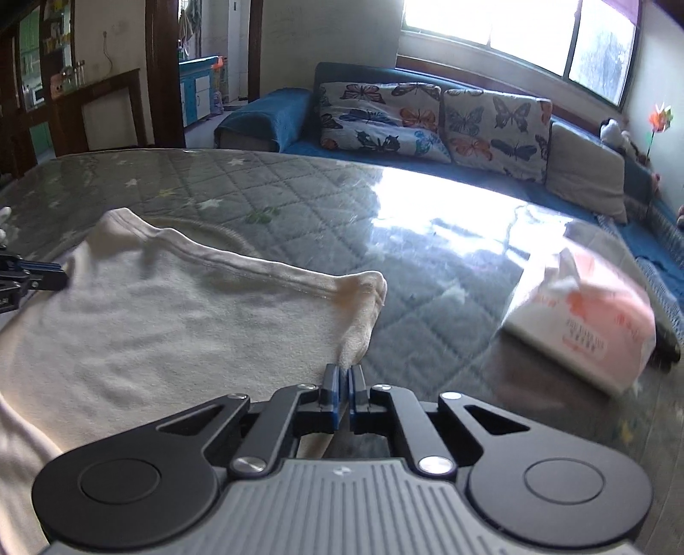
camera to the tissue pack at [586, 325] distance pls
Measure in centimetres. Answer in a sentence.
It's roughly 16.9 cm from the lens.

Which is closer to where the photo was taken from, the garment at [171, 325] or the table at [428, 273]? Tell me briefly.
The garment, I think.

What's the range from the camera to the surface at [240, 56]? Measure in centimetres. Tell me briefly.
Roughly 310.9 cm from the viewpoint.

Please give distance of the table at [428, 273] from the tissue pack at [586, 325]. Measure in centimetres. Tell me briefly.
Roughly 13.2 cm in a straight line.

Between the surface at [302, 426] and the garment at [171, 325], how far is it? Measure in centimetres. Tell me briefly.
Estimated: 12.3 cm.

